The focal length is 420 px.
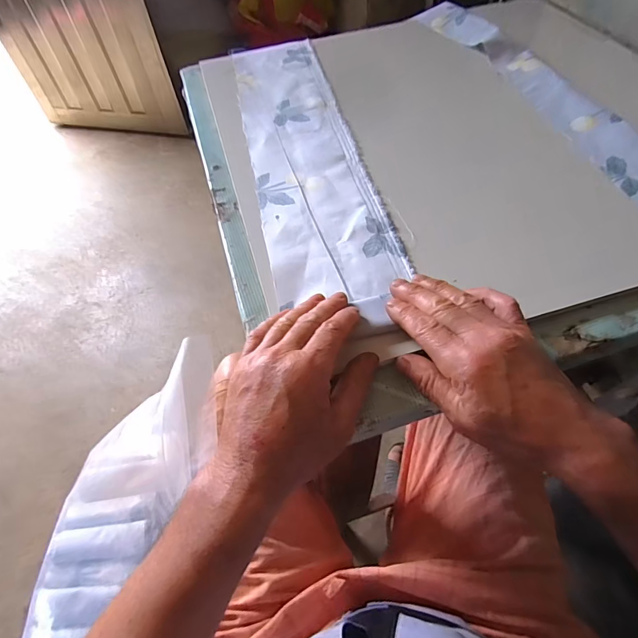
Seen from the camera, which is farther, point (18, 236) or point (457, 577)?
point (18, 236)

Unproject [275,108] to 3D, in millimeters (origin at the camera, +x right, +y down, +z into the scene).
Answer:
(-59, -281, 557)

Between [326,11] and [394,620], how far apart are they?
2.054 m

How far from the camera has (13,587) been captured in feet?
2.610

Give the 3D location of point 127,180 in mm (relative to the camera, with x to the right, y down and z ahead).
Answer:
(-718, -517, 1560)

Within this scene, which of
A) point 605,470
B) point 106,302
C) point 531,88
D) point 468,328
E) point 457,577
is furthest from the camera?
point 106,302

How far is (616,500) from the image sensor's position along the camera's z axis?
24.4 centimetres

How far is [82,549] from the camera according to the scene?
0.542 meters

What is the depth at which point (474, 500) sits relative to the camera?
0.433 meters

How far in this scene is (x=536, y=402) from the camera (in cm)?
25.8

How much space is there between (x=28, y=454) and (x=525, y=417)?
3.549 ft

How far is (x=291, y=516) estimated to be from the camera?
428 mm

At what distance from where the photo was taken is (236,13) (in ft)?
5.457

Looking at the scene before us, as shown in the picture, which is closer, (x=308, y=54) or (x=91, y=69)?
(x=308, y=54)

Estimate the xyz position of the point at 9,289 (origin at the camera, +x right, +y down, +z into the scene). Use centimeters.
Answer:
(-91.2, -8.8, 122.7)

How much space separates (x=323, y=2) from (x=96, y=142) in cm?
109.8

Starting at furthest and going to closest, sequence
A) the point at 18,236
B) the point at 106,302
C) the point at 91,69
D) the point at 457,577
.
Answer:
the point at 91,69, the point at 18,236, the point at 106,302, the point at 457,577

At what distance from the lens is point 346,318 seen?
1.019ft

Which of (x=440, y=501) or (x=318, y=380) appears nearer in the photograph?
(x=318, y=380)

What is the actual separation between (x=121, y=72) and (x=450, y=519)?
179.2 centimetres

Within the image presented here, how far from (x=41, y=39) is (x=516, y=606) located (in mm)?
2071

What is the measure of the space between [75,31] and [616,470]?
1934 mm

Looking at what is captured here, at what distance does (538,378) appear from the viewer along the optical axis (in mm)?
264
